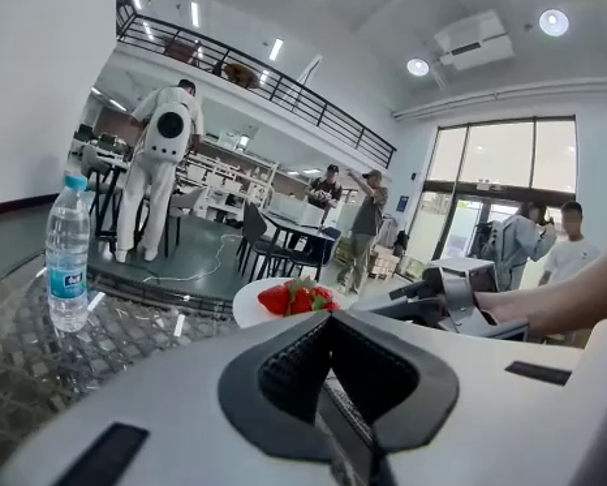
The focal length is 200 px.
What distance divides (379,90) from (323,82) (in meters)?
1.55

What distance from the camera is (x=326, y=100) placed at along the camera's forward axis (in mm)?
3672

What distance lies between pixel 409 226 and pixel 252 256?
3.57m

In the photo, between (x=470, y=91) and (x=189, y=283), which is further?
(x=470, y=91)

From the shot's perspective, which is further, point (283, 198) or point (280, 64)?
point (280, 64)

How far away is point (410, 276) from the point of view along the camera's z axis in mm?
4079

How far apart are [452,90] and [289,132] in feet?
12.80

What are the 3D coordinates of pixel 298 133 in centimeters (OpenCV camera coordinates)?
(-13.2, -222.5, 365.0)

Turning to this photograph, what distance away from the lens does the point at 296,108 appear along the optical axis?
3812mm

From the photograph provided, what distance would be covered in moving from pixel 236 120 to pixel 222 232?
97.31 inches

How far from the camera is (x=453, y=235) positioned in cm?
334.8

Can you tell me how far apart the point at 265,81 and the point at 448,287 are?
183.68 inches

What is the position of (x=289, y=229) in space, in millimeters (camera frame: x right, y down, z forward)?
(-115, -107, 1647)

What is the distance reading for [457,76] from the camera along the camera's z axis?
2.69 meters

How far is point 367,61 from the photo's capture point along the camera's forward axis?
351.6cm

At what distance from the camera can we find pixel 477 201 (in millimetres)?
2962

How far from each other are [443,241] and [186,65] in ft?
19.52

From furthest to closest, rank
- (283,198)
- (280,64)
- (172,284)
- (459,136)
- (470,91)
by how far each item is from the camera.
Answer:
(280,64), (459,136), (470,91), (283,198), (172,284)

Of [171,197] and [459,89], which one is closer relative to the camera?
[171,197]

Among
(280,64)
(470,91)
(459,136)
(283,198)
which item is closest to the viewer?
(283,198)

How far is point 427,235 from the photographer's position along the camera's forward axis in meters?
3.86

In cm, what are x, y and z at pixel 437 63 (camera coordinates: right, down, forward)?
(271.0, -369.2, 250.2)

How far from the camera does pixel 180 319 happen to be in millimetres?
345
